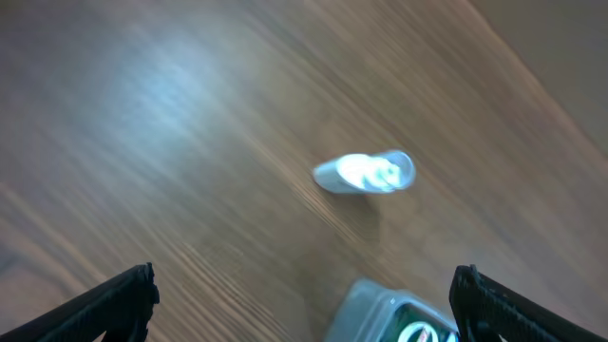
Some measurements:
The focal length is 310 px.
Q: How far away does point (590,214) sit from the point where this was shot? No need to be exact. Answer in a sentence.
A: From where the picture was taken, point (590,214) is about 0.47 m away.
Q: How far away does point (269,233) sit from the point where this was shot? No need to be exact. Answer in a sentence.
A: From where the picture was taken, point (269,233) is about 0.35 m away.
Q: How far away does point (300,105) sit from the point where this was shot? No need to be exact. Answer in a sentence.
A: From where the picture was taken, point (300,105) is about 0.38 m away.
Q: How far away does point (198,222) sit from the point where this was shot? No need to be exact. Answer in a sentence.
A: From where the picture was taken, point (198,222) is about 0.34 m away.
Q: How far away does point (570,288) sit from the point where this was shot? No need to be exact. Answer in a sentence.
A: From where the picture was taken, point (570,288) is about 0.45 m away.
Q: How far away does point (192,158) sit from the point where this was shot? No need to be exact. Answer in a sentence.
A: From where the picture was taken, point (192,158) is about 0.34 m away.
